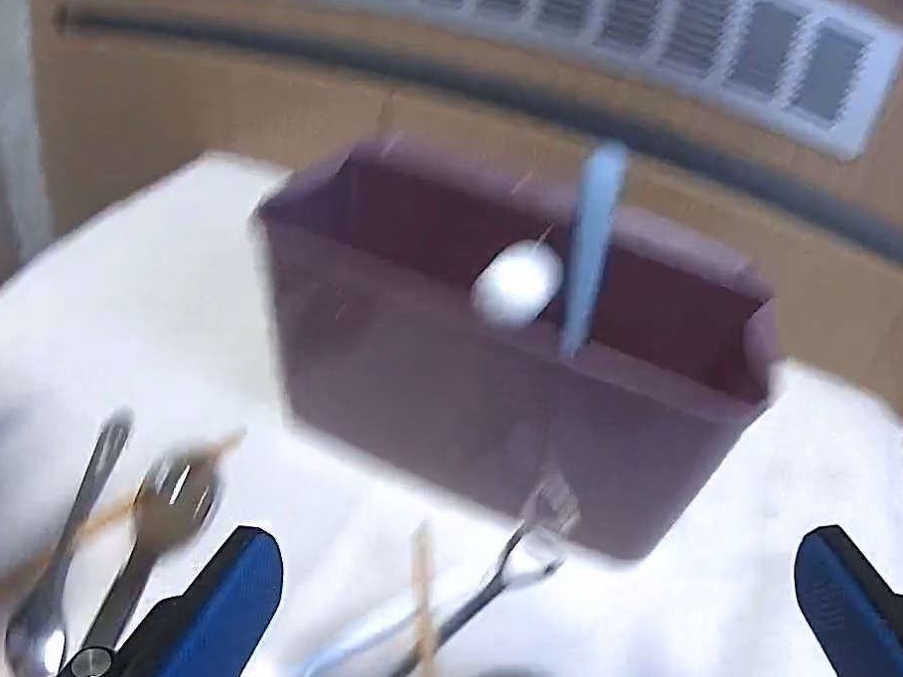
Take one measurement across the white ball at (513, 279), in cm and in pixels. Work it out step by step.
Real size ≈ 2.2 cm
Edge pixels: (492, 261), (545, 307)
Size in the image = √((545 - 492)² + (307 - 261)²) = 70 px
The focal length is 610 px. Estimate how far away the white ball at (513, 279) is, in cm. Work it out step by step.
Distance from the camera = focal length · real size / size in the image = 610 · 2.2 / 70 = 19.2 cm
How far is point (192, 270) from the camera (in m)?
0.325
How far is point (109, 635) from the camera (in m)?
0.163
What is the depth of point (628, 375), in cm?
17.9
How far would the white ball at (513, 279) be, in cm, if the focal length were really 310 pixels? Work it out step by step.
Distance from the camera = focal length · real size / size in the image = 310 · 2.2 / 70 = 9.7 cm
